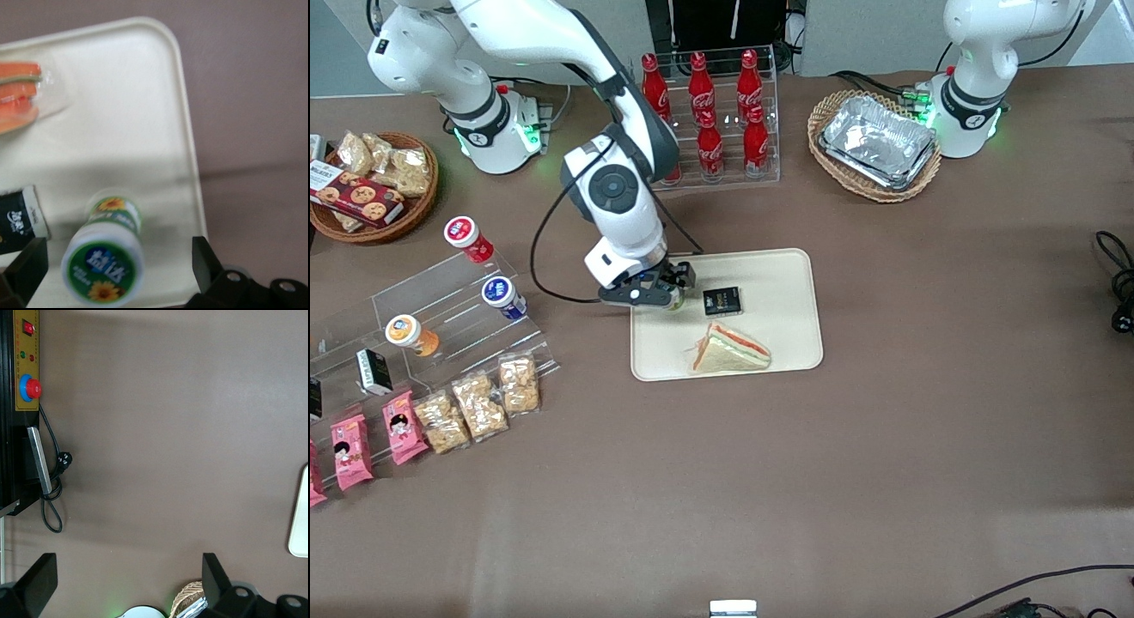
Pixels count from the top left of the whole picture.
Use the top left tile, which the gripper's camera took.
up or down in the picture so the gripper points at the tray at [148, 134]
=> Aiming the end effector at the tray at [148, 134] requires, in the camera image, a move up.
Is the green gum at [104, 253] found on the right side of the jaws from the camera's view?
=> nope
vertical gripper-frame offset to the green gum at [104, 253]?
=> Looking through the wrist camera, the vertical separation between the gripper's forward line and the green gum at [104, 253] is 0.010 m down.
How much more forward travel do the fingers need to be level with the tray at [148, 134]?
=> The forward distance from the fingertips along the gripper's pointing direction to the tray at [148, 134] is 0.082 m.
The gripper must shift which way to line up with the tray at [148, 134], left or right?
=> The lateral correction needed for the tray at [148, 134] is to the right.
